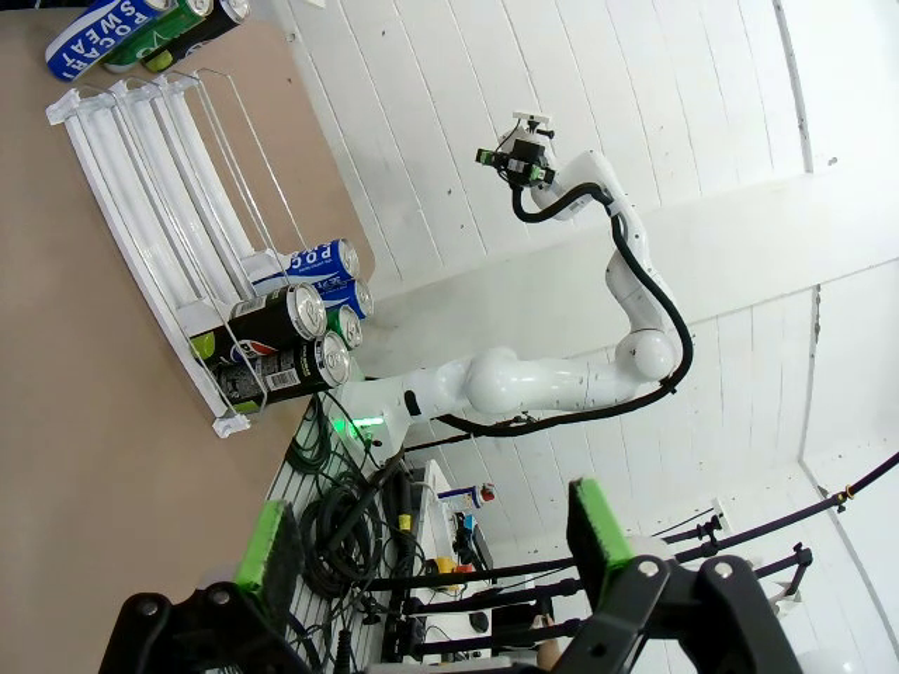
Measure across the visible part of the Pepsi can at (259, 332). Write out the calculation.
True size ≈ 5.3 cm
Edges: (250, 301), (267, 355)
Size in the image = sqrt((267 - 250)^2 + (355 - 301)^2) = 57 px
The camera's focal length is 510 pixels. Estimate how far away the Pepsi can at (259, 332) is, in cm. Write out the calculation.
Distance = focal length * true size / size in the image = 510 * 5.3 / 57 = 47.4 cm
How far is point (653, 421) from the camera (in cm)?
236.2
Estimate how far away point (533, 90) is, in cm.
175.3
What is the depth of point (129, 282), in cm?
41.3
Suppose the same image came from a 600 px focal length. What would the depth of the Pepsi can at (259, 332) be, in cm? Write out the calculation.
Distance = focal length * true size / size in the image = 600 * 5.3 / 57 = 55.8 cm
